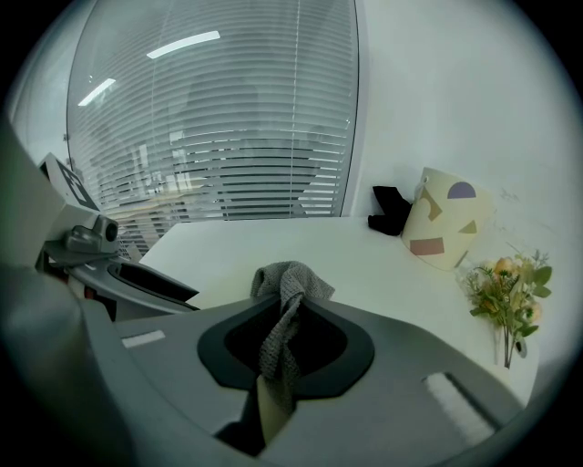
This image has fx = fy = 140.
- range to the spot at (x=335, y=137): 0.315 m
- the spot at (x=247, y=140) depth from viewpoint: 0.299 m
- the spot at (x=398, y=150) to the spot at (x=247, y=140) dist: 0.423 m
- the spot at (x=207, y=221) distance from lens: 0.362 m
- farther from lens, the spot at (x=254, y=229) or the spot at (x=300, y=219): the spot at (x=300, y=219)
- estimated depth of the spot at (x=398, y=150): 0.307 m
- estimated depth of the spot at (x=393, y=131): 0.279 m
- true distance the spot at (x=207, y=221) to the spot at (x=335, y=137): 0.425 m
